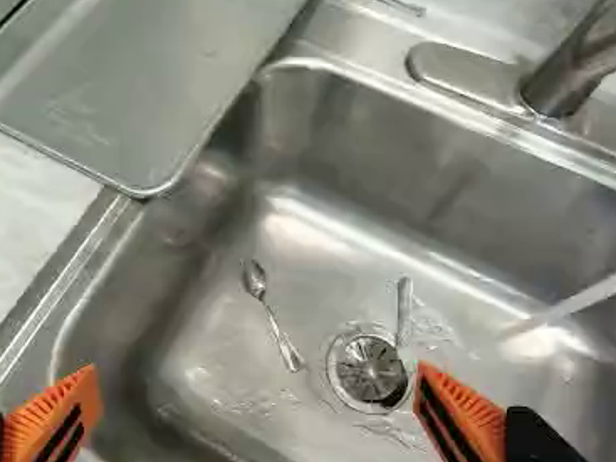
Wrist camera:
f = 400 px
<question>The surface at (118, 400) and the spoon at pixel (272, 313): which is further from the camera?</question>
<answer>The spoon at pixel (272, 313).</answer>
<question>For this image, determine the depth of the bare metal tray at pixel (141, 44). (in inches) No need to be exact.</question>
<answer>16 in.</answer>
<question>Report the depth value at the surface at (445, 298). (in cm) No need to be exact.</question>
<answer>56 cm.</answer>
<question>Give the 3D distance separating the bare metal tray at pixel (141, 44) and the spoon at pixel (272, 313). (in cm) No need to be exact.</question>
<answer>34 cm.</answer>
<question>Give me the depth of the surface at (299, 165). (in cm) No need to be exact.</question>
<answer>53 cm.</answer>
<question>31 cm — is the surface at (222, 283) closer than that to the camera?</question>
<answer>No.</answer>
